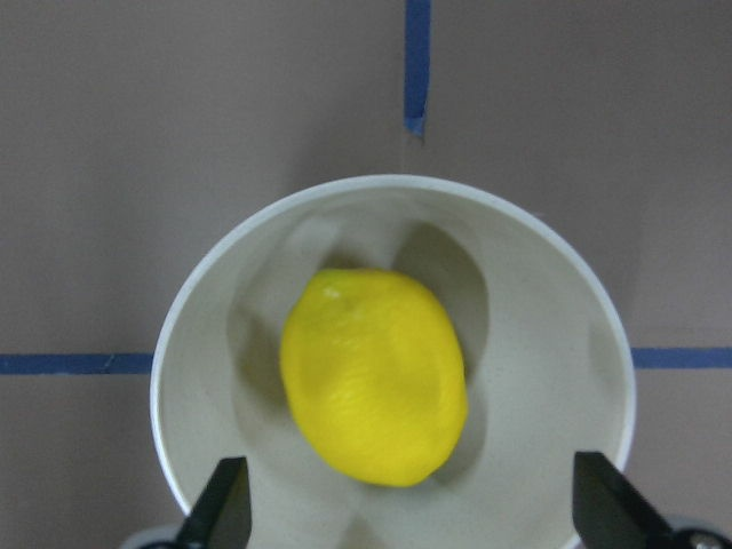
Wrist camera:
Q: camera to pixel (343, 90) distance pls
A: About 21.2 centimeters.
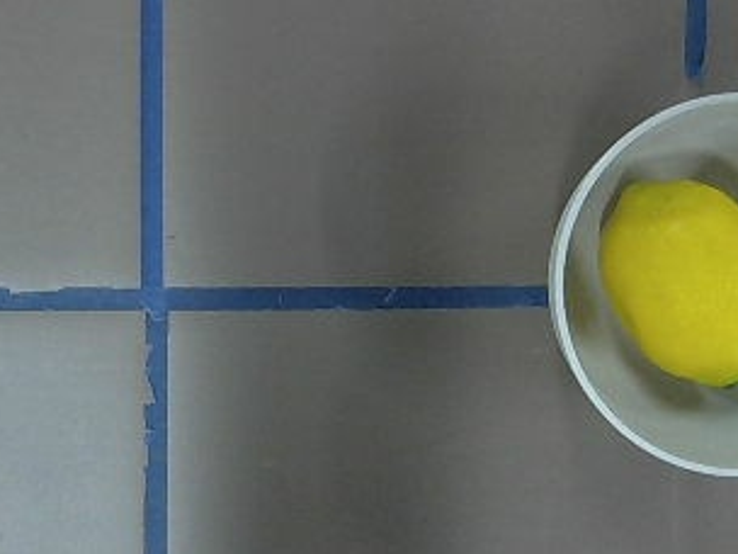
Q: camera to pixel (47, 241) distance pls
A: About 48.4 centimeters.
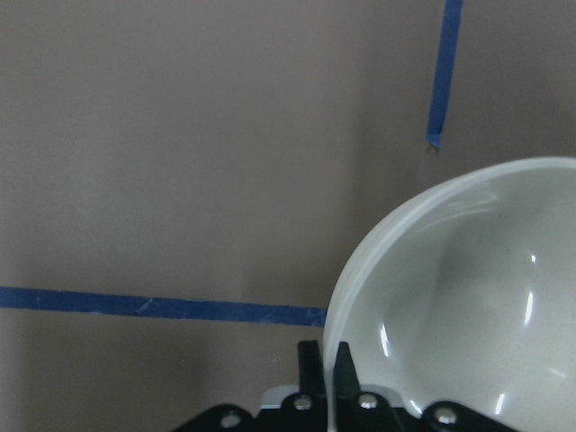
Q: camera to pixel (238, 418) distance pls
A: About 10.5 centimeters.
